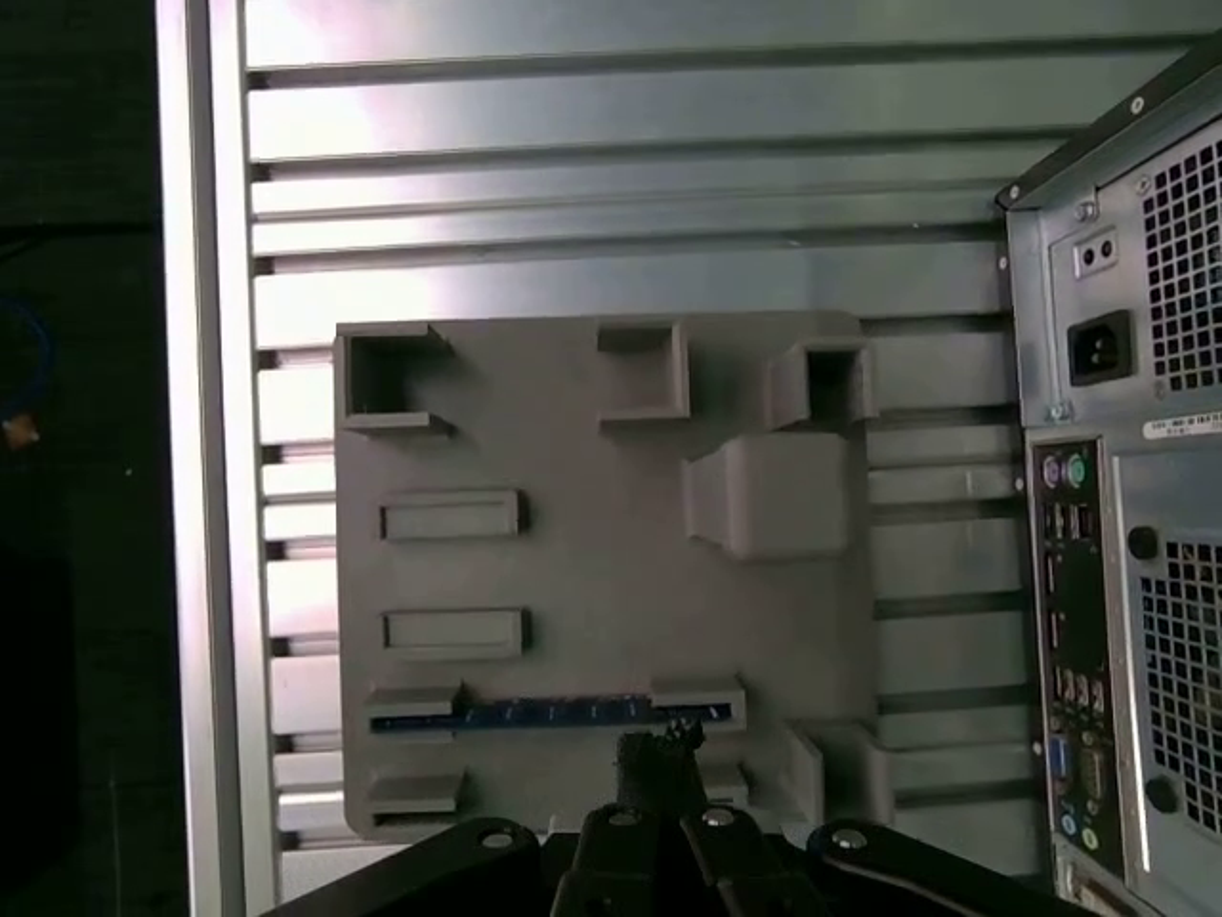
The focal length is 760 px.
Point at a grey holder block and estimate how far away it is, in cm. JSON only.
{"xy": [766, 497], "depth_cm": 17.0}
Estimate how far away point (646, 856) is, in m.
0.093
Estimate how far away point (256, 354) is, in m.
0.314
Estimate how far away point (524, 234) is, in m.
0.316
